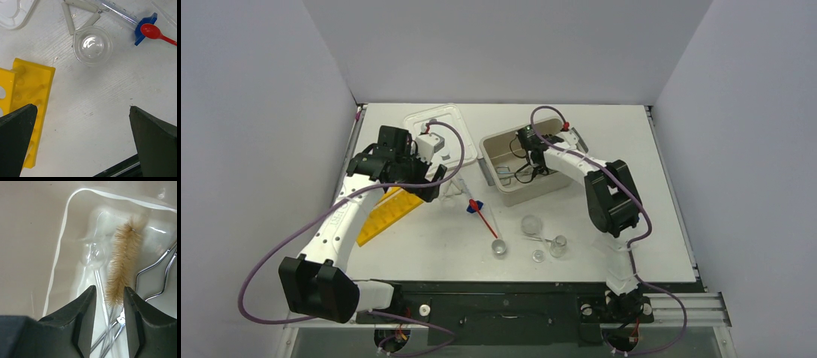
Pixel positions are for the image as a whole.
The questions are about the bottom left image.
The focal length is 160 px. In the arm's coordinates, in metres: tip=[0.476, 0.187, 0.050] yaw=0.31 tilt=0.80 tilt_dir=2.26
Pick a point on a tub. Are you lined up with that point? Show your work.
Tub: pixel (1, 236)
Going straight down, the gripper lands at: (118, 282)
Gap right in the picture ≈ -0.188 m
Gap up in the picture ≈ 0.053 m
Picture right, in the arm's axes = (cos(yaw), sin(yaw)) = (cos(0.31), sin(0.31)) = (0.952, 0.305)
Picture up, in the arm's axes = (-sin(yaw), cos(yaw)) = (-0.305, 0.952)
Move = gap right × picture right + gap up × picture up = -0.188 × (0.952, 0.305) + 0.053 × (-0.305, 0.952) = (-0.195, -0.007) m
Target = tip + move = (0.476, 0.187) + (-0.195, -0.007) = (0.281, 0.180) m
Distance to move = √((-0.195)² + (-0.007)²) = 0.195 m
Lined up (within 0.02 m)? 0.195 ≥ 0.02, so no
